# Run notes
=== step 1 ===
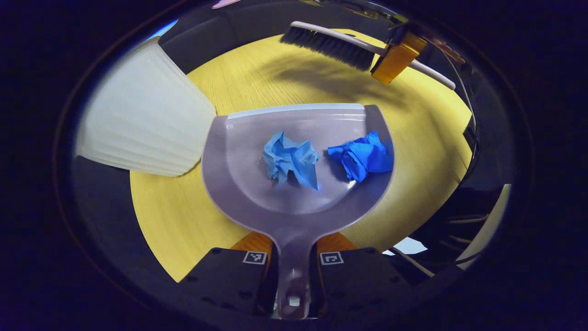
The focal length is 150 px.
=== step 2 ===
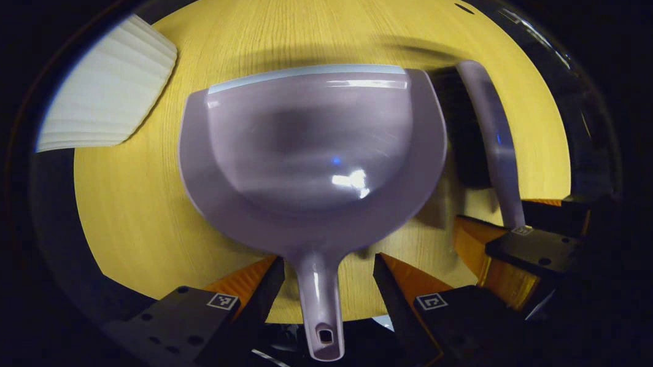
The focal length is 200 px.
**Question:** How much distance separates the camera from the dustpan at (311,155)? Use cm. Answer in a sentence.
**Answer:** The camera is 13.0 centimeters from the dustpan at (311,155).

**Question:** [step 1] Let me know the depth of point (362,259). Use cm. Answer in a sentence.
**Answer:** The camera is 6.4 centimeters from point (362,259).

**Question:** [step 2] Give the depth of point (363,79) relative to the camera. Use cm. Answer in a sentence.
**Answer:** I'd say 12.2 centimeters.

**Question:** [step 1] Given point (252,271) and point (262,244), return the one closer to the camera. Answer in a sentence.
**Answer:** The nearer one is point (252,271).

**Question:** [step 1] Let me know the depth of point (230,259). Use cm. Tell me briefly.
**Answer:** 6.6 centimeters, roughly.

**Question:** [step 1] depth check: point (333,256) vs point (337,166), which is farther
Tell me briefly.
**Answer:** Farther: point (337,166)

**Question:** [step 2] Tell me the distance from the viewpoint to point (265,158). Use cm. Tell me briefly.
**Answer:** Approximately 12.9 centimeters.

